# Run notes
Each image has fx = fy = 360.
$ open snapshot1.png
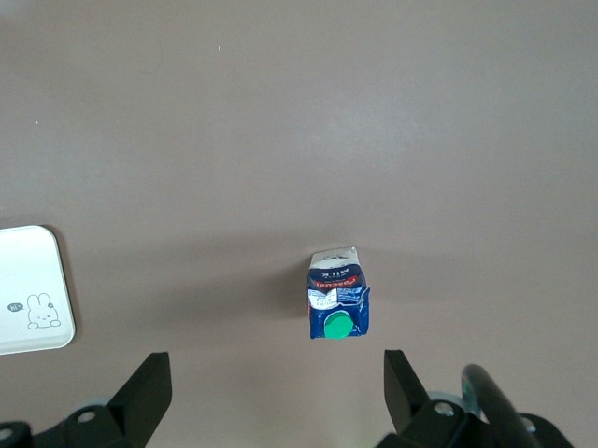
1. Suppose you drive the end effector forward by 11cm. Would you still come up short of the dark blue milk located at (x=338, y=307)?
yes
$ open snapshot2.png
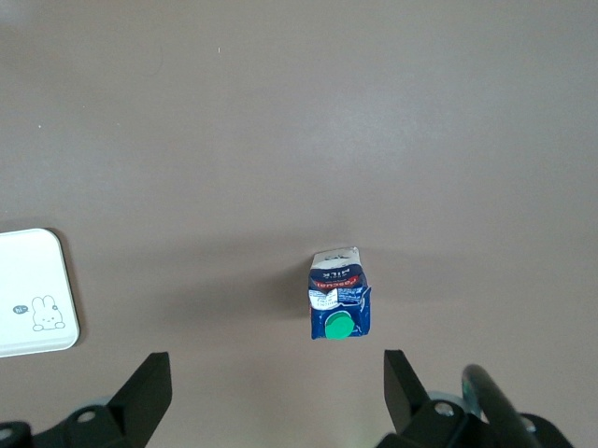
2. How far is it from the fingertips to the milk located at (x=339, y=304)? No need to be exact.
About 25cm.
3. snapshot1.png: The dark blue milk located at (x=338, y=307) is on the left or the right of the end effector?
Easy: right.
